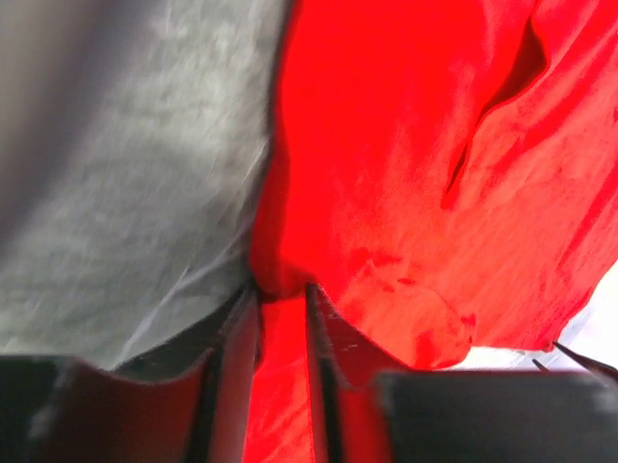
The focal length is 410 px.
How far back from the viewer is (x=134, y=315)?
0.414 feet

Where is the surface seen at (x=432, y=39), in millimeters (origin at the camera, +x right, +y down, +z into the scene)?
(42, -65, 139)

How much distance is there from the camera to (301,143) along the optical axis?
0.130 metres

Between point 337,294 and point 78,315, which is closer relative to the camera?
point 78,315

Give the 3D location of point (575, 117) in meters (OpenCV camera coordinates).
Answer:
(0.142, -0.060, 0.220)

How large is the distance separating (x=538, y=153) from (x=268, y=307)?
0.519ft

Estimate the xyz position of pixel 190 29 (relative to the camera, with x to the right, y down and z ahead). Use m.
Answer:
(-0.028, -0.047, 0.096)

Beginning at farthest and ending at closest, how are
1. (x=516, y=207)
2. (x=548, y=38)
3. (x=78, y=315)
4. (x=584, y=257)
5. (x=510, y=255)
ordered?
(x=584, y=257)
(x=510, y=255)
(x=516, y=207)
(x=548, y=38)
(x=78, y=315)

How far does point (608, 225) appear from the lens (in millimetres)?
412

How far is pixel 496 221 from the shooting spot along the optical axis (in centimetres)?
24.7

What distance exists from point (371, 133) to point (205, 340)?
93 mm

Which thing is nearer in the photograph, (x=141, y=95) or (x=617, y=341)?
(x=141, y=95)

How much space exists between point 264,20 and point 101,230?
0.227ft

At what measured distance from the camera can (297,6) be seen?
0.356ft

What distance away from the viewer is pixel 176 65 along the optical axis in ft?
0.320

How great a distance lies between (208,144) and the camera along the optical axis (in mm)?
113

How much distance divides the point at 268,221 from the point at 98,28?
72mm

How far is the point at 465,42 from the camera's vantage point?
0.484 ft

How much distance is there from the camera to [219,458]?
86mm

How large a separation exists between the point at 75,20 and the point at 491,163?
0.178 metres

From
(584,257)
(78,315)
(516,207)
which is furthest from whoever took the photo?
(584,257)

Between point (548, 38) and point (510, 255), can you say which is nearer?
point (548, 38)

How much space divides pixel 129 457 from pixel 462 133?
0.170 meters
